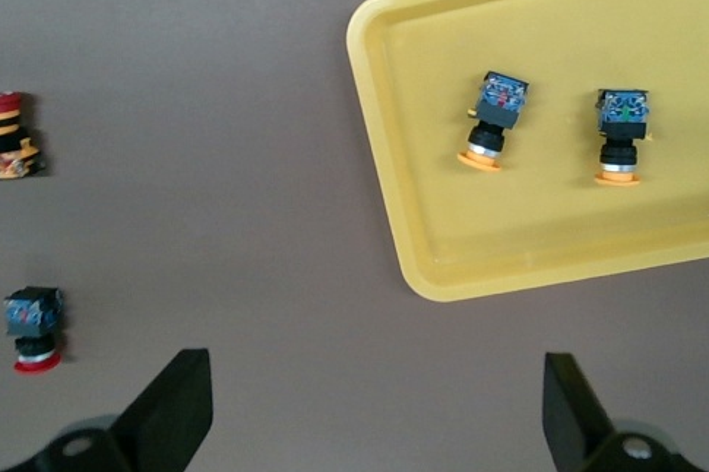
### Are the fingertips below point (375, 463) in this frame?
no

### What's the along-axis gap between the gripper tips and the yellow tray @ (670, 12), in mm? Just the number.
305

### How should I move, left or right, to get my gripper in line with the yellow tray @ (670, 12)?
right

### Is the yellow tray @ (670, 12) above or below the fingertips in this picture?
above

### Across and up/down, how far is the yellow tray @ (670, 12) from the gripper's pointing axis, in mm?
213 to the right and 145 up

